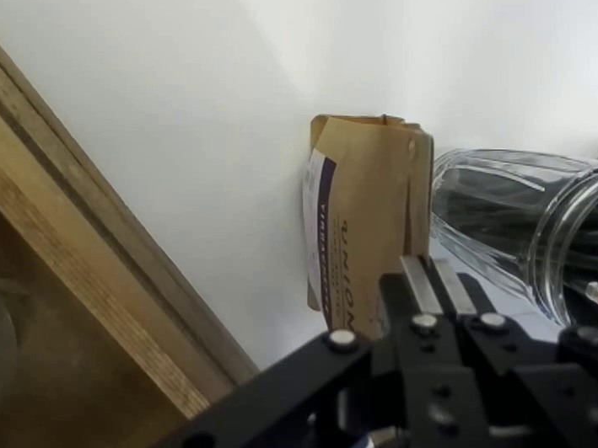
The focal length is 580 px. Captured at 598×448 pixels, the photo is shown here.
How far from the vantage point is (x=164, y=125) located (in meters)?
0.317

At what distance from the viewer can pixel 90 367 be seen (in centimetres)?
33.8

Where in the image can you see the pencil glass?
(498,217)

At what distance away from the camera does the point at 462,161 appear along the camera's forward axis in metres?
0.334

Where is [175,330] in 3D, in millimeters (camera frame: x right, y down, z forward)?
(-50, 43, 236)

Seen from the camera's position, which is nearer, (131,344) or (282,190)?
(131,344)

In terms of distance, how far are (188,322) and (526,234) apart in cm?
15.5

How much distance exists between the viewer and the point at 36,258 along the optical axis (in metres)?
0.315

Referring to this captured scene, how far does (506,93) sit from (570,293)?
0.178 meters

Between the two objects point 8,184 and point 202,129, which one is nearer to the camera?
point 8,184

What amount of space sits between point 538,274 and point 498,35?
17.9 cm

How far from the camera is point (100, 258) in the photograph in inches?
8.04

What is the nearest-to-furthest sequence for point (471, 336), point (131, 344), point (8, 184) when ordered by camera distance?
point (471, 336), point (8, 184), point (131, 344)

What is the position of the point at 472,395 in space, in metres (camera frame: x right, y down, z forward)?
(0.028, 0.028, 0.094)

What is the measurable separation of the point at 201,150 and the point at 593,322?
214mm

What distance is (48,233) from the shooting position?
7.05 inches

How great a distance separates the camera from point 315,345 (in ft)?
0.392

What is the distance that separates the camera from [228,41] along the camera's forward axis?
0.315 metres
